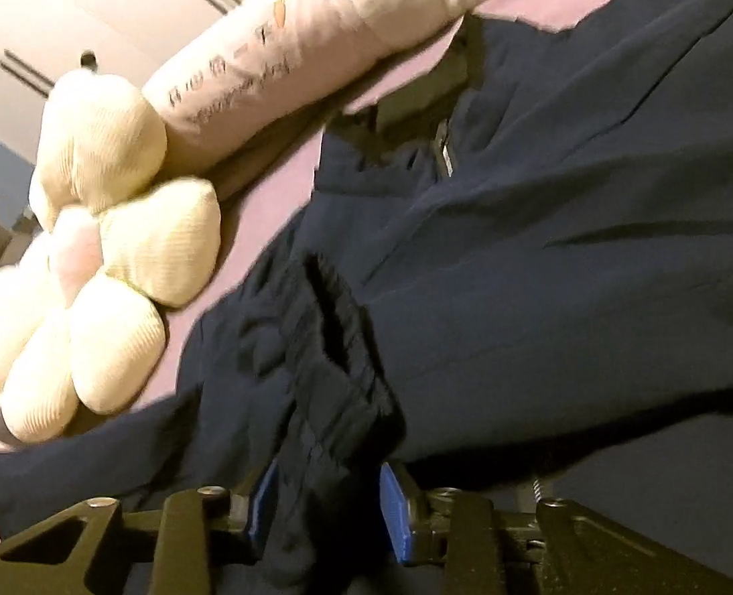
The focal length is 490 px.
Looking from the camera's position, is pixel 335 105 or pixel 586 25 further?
pixel 335 105

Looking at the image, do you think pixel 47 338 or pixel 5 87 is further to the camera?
pixel 5 87

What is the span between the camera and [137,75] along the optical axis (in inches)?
73.60

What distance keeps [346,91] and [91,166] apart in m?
0.324

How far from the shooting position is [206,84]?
0.523 meters

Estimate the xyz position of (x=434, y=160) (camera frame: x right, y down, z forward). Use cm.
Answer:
(4.4, -8.8, 31.0)

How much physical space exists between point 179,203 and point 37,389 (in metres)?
0.300

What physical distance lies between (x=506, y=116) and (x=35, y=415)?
605 mm

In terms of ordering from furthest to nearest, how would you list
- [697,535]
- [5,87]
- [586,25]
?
[5,87] → [586,25] → [697,535]

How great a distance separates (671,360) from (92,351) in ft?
1.875

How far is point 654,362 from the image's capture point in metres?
0.124

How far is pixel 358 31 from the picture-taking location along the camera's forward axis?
0.478m

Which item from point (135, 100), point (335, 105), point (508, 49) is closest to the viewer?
point (508, 49)

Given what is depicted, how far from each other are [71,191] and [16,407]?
306 mm

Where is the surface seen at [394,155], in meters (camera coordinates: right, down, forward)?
(0.020, -0.097, 0.333)

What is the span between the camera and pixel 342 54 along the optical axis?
50.1 cm

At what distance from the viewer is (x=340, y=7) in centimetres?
46.3

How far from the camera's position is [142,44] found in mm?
1778

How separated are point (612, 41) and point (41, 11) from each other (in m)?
2.301

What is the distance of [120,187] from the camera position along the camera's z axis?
1.812 feet

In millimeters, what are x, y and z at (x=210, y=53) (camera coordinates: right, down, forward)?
(-175, -292, 520)

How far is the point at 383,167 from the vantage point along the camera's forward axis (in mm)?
327
